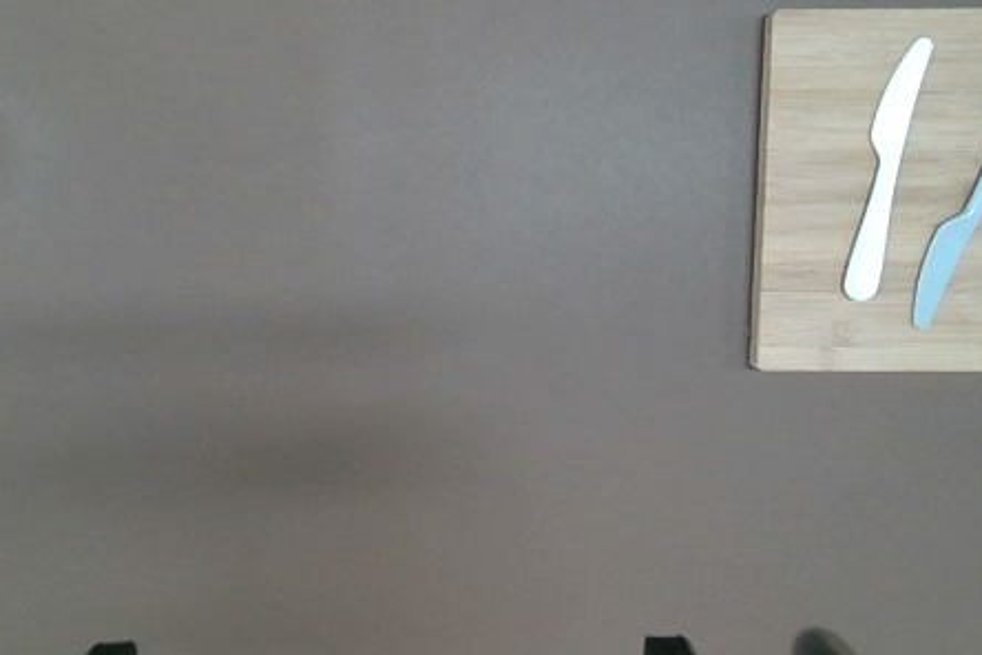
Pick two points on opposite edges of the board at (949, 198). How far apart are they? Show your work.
Physical span ≈ 23.6 cm
Edge pixels: (949, 9), (949, 368)
Apparent span = 368 - 9 = 359 px
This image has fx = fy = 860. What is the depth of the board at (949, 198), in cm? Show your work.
Depth = focal length * physical span / apparent span = 860 * 23.6 / 359 = 56.5 cm
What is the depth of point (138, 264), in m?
0.595
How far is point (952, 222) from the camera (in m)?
0.566
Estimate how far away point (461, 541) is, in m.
0.618
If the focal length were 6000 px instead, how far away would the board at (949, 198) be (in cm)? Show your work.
Depth = focal length * physical span / apparent span = 6000 * 23.6 / 359 = 394.4 cm
